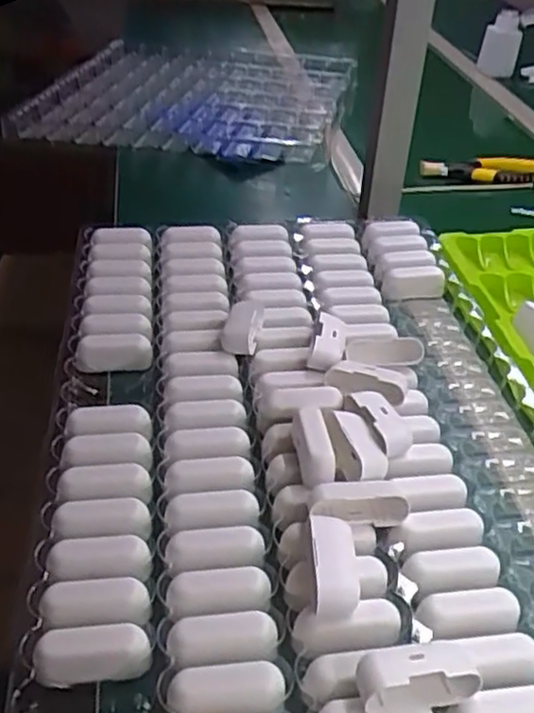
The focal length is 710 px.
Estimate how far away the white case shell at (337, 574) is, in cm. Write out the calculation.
Edge pixels: (332, 517), (338, 620)
Physical size ~ 6.3 cm
Apparent size = sqrt((338 - 332)**2 + (620 - 517)**2) = 103 px
Distance from the camera = focal length * physical size / apparent size = 710 * 6.3 / 103 = 43.4 cm
